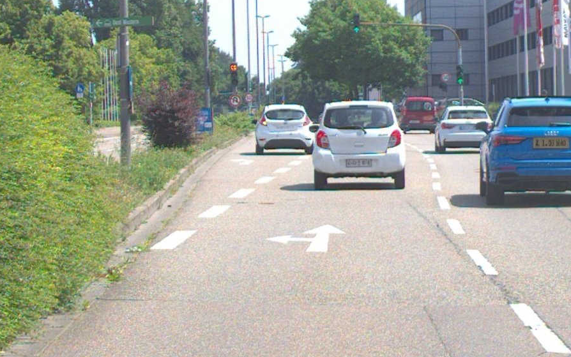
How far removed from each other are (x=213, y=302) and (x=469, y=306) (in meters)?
1.94

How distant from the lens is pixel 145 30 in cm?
3697

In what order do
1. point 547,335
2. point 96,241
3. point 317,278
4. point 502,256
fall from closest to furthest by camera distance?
point 547,335, point 96,241, point 317,278, point 502,256

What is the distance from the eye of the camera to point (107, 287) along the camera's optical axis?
1607cm

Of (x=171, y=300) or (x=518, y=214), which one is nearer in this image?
(x=171, y=300)

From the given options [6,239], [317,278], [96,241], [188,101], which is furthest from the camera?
[188,101]

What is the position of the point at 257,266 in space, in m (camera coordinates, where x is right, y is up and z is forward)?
(-0.25, -0.79, 19.86)

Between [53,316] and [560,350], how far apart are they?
142 inches

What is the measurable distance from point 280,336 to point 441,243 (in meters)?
9.21

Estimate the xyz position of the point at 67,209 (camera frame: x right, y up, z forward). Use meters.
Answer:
(-1.43, -0.20, 14.39)

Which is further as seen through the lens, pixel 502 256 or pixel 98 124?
pixel 502 256

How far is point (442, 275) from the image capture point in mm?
19144

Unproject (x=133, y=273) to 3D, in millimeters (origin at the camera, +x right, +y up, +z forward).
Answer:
(-1296, -801, 18767)

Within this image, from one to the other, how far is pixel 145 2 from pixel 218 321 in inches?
876

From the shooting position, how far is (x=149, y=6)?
3698 cm

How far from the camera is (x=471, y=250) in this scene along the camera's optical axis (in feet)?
73.0

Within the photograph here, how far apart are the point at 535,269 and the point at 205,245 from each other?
14.8 ft

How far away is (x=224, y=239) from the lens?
23.9 meters

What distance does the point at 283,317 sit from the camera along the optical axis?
1545 cm

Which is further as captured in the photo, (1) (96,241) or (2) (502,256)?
(2) (502,256)

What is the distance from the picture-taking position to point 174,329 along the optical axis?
1457 cm

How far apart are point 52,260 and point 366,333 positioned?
7.62ft

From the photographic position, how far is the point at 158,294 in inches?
675
